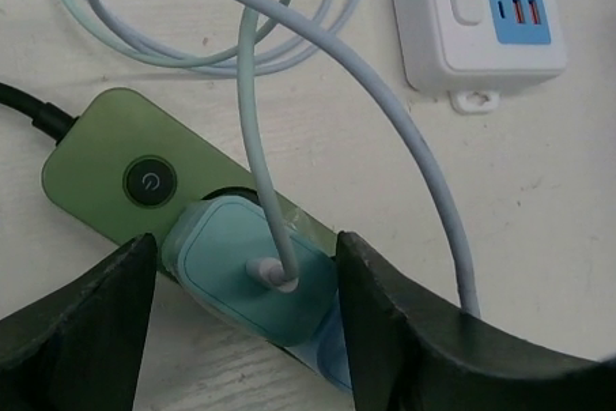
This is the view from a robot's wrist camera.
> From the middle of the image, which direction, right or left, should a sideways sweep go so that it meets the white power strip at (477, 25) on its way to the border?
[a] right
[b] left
a
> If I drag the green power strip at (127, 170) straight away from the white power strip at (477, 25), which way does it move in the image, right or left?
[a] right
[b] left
b
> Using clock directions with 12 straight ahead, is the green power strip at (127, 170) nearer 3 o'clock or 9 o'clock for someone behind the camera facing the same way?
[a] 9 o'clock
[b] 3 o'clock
a
